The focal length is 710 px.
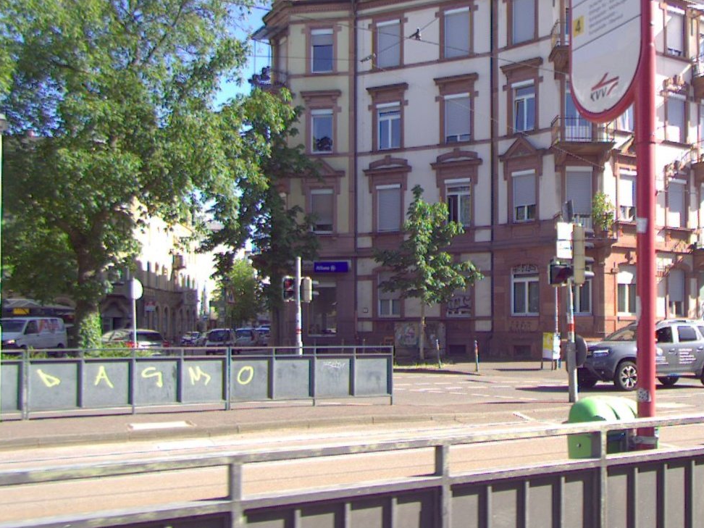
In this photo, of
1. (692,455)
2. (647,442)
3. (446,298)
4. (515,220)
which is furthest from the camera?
(446,298)

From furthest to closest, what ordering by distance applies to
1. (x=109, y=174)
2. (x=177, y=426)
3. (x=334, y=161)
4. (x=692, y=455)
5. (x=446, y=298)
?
(x=334, y=161) > (x=446, y=298) > (x=109, y=174) > (x=177, y=426) > (x=692, y=455)

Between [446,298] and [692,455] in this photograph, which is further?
[446,298]

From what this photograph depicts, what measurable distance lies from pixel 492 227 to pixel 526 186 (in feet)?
7.09

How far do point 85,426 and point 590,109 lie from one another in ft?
27.1

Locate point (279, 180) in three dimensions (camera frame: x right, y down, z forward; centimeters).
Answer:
(-325, -365, 3393)

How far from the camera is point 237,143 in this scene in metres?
17.9

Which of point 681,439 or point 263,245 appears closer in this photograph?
point 681,439

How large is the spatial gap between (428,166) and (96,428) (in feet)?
78.4

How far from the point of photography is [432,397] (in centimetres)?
1397

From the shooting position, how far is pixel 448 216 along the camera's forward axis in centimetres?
3193

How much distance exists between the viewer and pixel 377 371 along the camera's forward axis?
41.4ft

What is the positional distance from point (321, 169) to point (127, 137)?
16.0 meters

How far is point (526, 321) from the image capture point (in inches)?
1121

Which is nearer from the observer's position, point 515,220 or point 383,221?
point 515,220

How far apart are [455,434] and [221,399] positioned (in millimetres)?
4175

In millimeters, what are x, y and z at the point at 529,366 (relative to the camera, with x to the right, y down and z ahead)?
(6124, 3400, 23928)

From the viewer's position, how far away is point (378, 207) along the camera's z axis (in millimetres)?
32880

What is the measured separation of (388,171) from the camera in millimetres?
32581

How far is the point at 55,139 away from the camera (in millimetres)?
18467

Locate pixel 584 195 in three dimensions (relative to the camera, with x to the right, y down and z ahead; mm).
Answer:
(9415, -2659, 28097)

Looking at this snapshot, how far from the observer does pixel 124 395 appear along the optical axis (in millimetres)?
11268

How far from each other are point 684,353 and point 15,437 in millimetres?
14178
